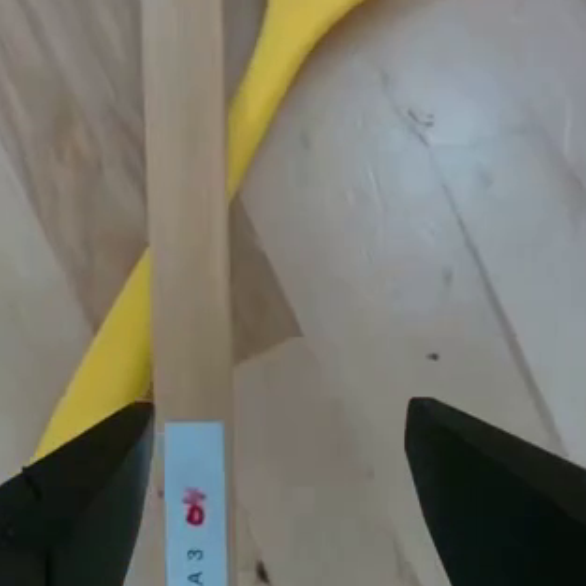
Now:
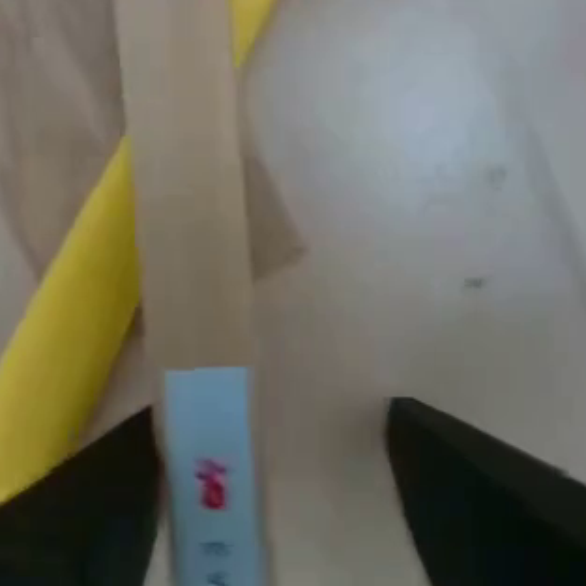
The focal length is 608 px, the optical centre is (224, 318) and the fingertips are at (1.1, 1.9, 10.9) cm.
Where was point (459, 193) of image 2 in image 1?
[420, 290]
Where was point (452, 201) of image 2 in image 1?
[414, 296]
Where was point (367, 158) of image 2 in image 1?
[349, 263]
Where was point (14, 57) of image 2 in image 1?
[89, 183]
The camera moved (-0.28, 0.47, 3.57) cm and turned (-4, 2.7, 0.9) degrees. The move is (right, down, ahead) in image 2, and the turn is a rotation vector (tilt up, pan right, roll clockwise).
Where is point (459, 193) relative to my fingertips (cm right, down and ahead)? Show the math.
Match in image 1: (420, 290)
Lens distortion: small
Without the rotation = (420, 290) rotated by (4, -2.7, -0.9) degrees = (389, 245)
Parallax in x = 389 - 459 = -70 px
Pixels from centre = 389 - 224 = 165 px
Depth = (focal length * move right - pixels from centre * move ahead) / parallax = (608 * (-0.28) - 165 * 3.57) / (-70) = (-170.24 - 589.05) / (-70) = -759.29 / (-70) = 10.8 cm
Right of the camera = (x - centre x) * depth / focal length = (459 - 224) * 10.8 / 608 = 4.2 cm
Down from the camera = (y - centre y) * depth / focal length = (193 - 318) * 10.8 / 608 = -2.2 cm
From the fingertips = (right, down, depth) - fingertips = (4.2, -2.2, 10.8) - (1.1, 1.9, 10.9) = (3.1, -4.1, -0.1) cm
Between the fingers? no
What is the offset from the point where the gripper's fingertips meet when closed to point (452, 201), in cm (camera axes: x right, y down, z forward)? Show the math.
Match in image 1: (414, 296)
Lens distortion: small
Without the rotation = (414, 296) rotated by (4, -2.7, -0.9) degrees = (383, 251)
Parallax in x = 383 - 452 = -69 px
Pixels from centre = 383 - 224 = 159 px
Depth = (focal length * move right - pixels from centre * move ahead) / parallax = (608 * (-0.28) - 159 * 3.57) / (-69) = (-170.24 - 567.63) / (-69) = -737.87 / (-69) = 10.7 cm
Right of the camera = (x - centre x) * depth / focal length = (452 - 224) * 10.7 / 608 = 4.0 cm
Down from the camera = (y - centre y) * depth / focal length = (201 - 318) * 10.7 / 608 = -2.1 cm
From the fingertips = (right, down, depth) - fingertips = (4.0, -2.1, 10.7) - (1.1, 1.9, 10.9) = (2.9, -4.0, -0.2) cm
Between the fingers? no
